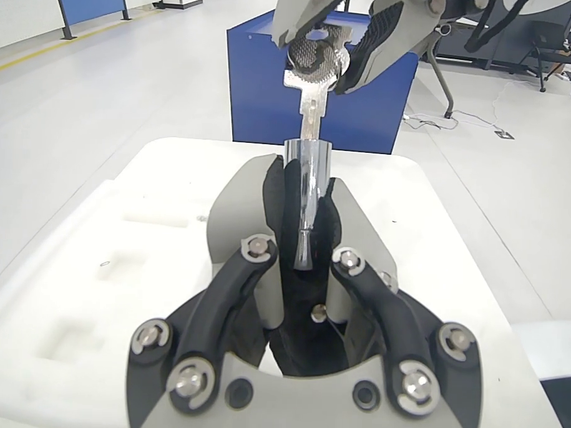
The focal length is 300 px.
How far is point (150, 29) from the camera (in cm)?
410.4
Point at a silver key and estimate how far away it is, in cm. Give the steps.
Pixel: (320, 61)
Edge pixels: (284, 76), (334, 84)
Size in the image = sqrt((334 - 284)^2 + (84 - 76)^2) = 51 px
Real size ≈ 2.1 cm
Depth = focal length * real size / size in the image = 300 * 2.1 / 51 = 12.4 cm
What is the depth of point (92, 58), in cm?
297.3
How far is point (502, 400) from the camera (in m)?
0.288
